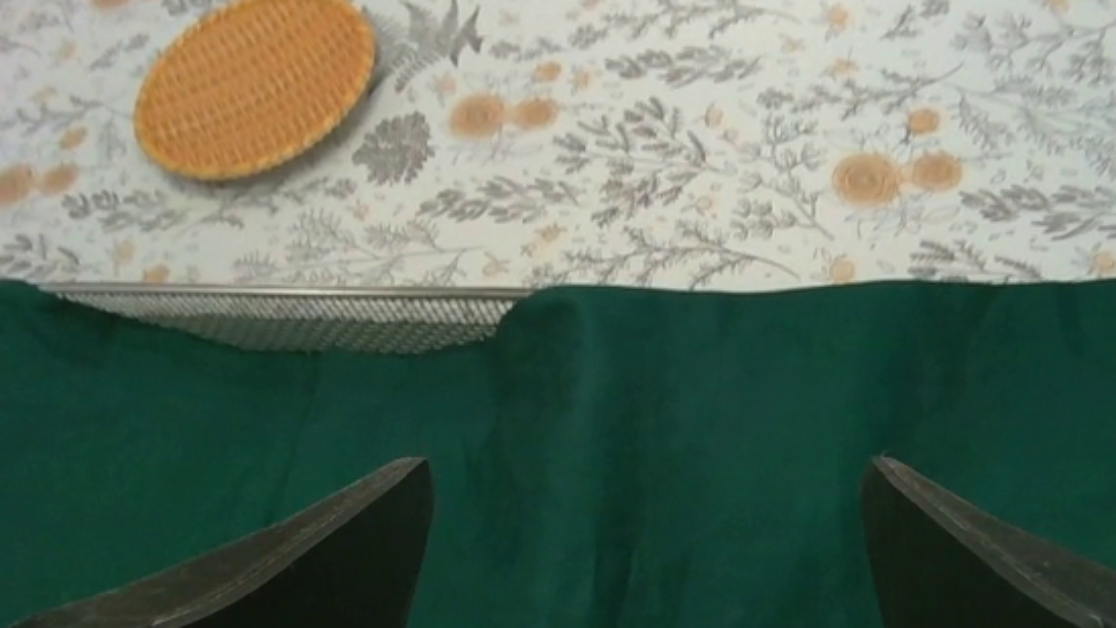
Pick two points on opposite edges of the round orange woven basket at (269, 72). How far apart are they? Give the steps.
Actual size ≈ 17.7 cm
Edges: (140, 141), (369, 27)
Size in pixels = √((369 - 140)² + (141 - 27)²) = 256 px
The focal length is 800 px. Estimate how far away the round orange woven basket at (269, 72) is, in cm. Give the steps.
Depth = focal length · actual size / size in pixels = 800 · 17.7 / 256 = 55.3 cm
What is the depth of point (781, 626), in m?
0.342
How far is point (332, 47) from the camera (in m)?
0.569
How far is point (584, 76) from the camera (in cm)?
54.3
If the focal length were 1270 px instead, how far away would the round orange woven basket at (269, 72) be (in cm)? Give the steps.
Depth = focal length · actual size / size in pixels = 1270 · 17.7 / 256 = 87.8 cm
